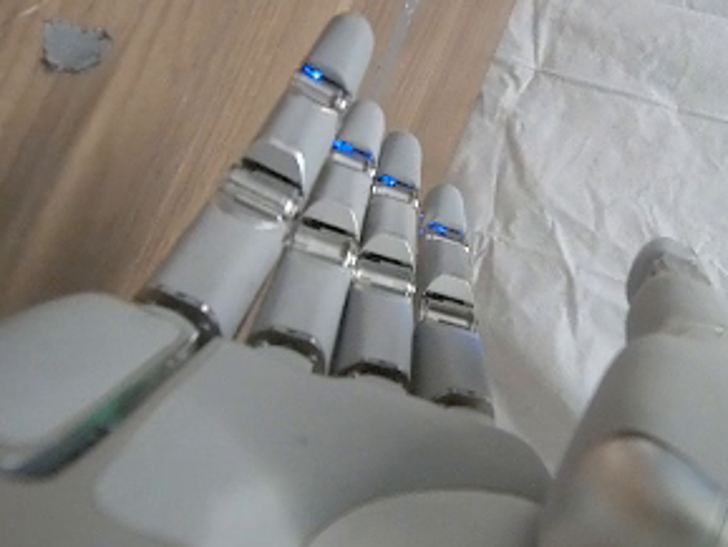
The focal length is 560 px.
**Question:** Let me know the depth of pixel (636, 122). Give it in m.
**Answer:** Around 0.585 meters.

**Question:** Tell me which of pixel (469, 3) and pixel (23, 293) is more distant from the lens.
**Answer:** My answer is pixel (469, 3).

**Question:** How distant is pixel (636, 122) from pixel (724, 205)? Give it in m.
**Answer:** Just about 0.128 meters.

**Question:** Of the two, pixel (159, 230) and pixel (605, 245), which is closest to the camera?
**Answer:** Pretty sure it's pixel (159, 230).

